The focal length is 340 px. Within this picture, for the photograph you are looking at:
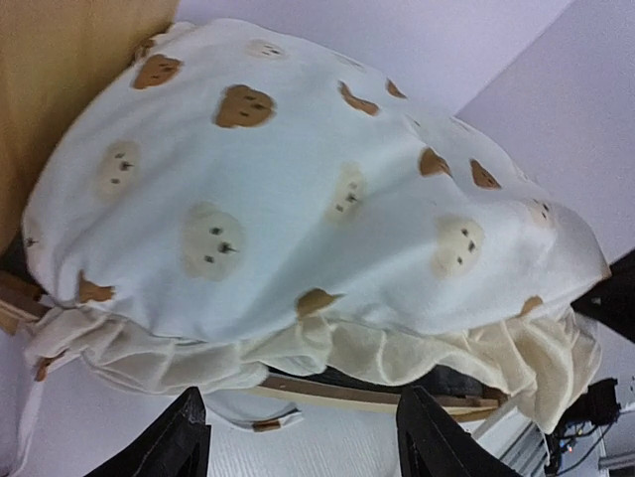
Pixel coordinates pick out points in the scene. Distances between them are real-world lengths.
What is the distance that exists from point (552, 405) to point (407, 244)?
17.9 cm

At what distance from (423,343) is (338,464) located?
20.8 cm

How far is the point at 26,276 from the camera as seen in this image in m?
0.172

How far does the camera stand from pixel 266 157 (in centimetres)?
16.8

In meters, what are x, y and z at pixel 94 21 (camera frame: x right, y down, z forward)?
(-0.155, -0.154, 0.178)

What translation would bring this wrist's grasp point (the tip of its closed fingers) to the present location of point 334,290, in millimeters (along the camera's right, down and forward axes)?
(14, -24, 71)

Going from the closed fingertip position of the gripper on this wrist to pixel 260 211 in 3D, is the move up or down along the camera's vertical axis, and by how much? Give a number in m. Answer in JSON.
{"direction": "up", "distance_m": 0.063}

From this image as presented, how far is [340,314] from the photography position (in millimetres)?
186

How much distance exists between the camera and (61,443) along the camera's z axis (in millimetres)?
187

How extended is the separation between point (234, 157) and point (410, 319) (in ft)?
0.417

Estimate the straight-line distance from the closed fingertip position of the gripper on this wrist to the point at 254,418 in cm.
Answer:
22.5

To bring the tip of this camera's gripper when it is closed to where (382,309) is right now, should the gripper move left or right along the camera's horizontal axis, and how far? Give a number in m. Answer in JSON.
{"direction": "right", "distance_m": 0.042}

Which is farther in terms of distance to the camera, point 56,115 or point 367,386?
point 367,386

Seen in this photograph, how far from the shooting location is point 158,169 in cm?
16.0

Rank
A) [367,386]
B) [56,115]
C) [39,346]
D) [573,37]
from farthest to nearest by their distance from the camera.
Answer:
[573,37], [367,386], [56,115], [39,346]

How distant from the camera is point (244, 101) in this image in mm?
180

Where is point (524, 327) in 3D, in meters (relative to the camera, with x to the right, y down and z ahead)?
(0.143, 0.062, 0.185)

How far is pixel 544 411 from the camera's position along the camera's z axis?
0.611 feet

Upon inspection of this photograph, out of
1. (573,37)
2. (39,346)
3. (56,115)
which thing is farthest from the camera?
(573,37)

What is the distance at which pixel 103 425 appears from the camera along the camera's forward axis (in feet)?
0.701

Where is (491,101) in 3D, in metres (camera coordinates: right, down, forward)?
(0.506, -0.360, 0.789)

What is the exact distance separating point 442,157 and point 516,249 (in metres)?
0.077

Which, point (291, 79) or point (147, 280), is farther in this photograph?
point (291, 79)

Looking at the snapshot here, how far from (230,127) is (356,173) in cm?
7.5

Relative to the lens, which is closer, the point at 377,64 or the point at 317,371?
the point at 317,371

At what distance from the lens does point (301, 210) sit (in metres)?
0.173

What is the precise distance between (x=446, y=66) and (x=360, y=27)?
0.907 ft
